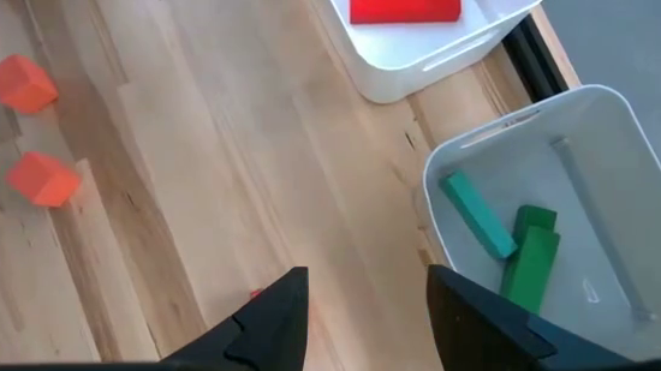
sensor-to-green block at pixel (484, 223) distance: 29 cm
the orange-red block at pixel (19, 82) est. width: 4 cm
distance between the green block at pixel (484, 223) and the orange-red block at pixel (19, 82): 38 cm
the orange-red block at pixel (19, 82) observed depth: 30 cm
